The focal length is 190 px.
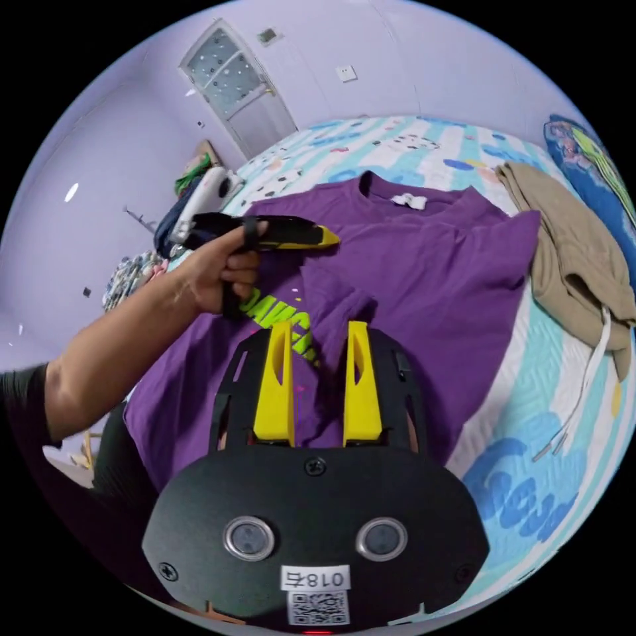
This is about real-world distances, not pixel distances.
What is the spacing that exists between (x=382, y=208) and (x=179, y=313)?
332 mm

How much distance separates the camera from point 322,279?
0.215 m

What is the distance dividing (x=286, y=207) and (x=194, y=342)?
1.088 ft

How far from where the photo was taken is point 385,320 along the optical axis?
0.183m

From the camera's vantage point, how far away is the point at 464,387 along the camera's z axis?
0.130 meters

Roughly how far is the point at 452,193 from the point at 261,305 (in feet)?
1.158

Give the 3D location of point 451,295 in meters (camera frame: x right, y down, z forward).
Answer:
(0.127, -0.027, 0.154)

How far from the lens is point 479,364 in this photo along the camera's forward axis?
133mm

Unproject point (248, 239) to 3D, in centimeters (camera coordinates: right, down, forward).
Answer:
(-8.0, -9.4, 18.6)

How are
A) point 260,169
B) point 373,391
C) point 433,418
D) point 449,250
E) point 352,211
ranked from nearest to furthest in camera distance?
point 373,391 → point 433,418 → point 449,250 → point 352,211 → point 260,169

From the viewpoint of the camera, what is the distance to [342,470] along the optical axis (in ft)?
0.143

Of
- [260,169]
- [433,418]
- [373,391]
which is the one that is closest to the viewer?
[373,391]

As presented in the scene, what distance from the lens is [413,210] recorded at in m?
0.240

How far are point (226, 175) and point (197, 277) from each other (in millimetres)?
658

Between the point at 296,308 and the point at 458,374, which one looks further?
the point at 296,308

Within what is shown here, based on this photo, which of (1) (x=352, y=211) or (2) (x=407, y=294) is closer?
(2) (x=407, y=294)

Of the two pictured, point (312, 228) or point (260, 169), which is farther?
point (260, 169)

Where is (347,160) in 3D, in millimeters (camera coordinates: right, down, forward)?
(73, -449, 393)

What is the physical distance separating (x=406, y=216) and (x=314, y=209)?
18.0cm

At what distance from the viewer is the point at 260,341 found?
99 mm

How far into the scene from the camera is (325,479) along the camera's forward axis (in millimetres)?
41

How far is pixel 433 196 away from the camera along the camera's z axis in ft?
0.733

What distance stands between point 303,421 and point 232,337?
0.517ft
